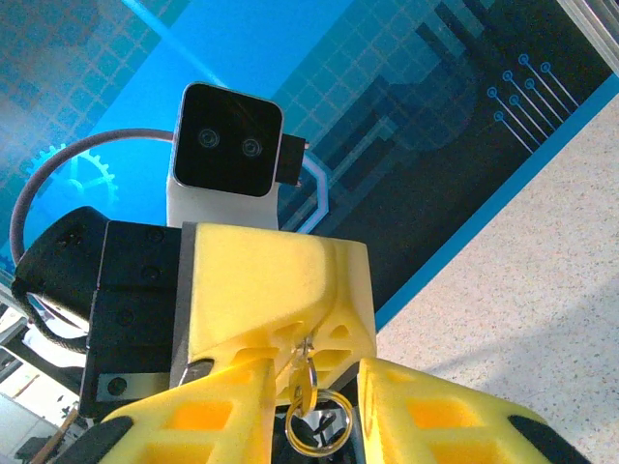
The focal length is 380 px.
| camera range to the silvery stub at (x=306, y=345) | 88 millimetres |
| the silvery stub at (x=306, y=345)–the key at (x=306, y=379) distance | 14 millimetres |
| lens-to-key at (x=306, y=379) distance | 97 millimetres |
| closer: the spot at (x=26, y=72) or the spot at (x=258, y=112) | The spot at (x=258, y=112) |
